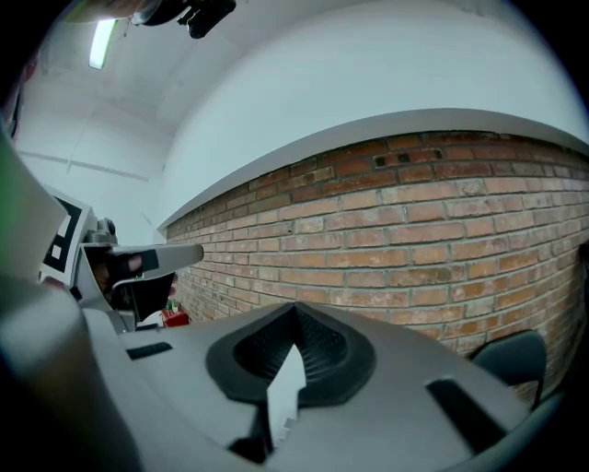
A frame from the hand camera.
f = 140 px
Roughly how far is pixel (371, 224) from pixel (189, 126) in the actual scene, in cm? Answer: 191.0
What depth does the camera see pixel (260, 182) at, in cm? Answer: 59.4
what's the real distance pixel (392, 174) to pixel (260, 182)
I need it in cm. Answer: 51.1
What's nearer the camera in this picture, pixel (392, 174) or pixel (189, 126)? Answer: pixel (392, 174)
